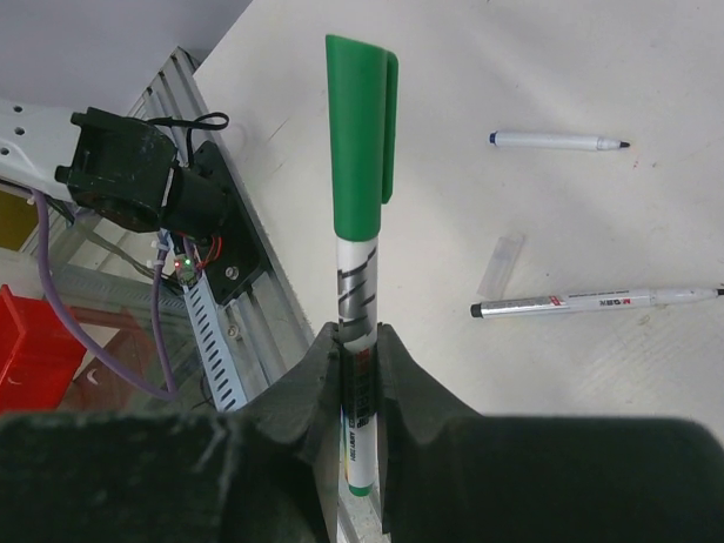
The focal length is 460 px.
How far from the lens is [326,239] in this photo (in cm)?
38.9

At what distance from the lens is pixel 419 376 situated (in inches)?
3.81

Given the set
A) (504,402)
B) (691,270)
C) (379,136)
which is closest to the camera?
(379,136)

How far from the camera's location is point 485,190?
0.318 metres

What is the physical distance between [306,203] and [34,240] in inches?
23.63

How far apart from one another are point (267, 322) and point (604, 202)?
27.8cm

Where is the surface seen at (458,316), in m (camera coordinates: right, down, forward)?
(0.065, 0.030, 0.305)

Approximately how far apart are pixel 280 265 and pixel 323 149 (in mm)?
112

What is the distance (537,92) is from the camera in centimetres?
31.6

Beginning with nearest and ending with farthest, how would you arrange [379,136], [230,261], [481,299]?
1. [379,136]
2. [481,299]
3. [230,261]

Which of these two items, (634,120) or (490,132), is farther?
(490,132)

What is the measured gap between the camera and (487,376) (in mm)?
284

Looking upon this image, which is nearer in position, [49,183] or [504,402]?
[504,402]

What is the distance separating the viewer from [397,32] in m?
0.406

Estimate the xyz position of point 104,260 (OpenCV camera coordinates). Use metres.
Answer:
(-0.347, -0.015, 0.614)

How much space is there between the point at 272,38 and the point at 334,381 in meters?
0.512

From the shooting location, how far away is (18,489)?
3.1 cm

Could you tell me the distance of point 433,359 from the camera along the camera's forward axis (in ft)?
1.007

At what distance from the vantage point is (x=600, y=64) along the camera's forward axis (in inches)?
11.64

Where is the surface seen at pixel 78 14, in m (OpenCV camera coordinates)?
(-0.350, -0.316, 0.565)

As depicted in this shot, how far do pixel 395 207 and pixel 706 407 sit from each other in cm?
23.0

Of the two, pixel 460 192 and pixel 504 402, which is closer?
pixel 504 402

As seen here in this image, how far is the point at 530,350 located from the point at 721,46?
20.5 centimetres
